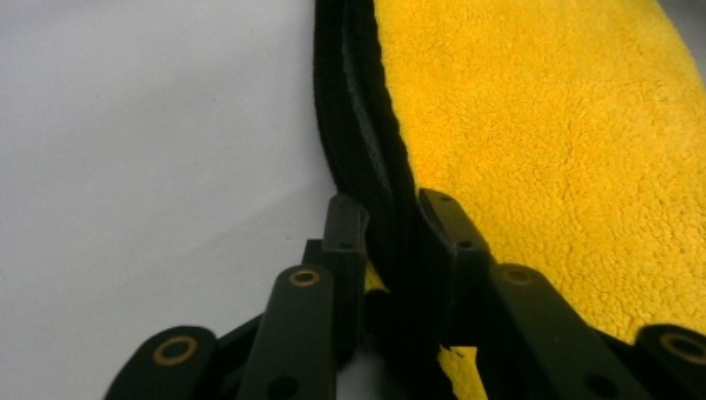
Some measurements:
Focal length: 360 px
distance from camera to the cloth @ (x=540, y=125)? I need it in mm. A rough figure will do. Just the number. 146
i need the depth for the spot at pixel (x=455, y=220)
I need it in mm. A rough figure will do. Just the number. 83
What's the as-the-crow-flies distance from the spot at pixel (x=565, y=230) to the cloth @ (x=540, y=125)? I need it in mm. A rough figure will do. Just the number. 44
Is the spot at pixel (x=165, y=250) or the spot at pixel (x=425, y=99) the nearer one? spot at pixel (x=165, y=250)
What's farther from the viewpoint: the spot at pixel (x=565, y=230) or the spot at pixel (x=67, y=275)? spot at pixel (x=565, y=230)
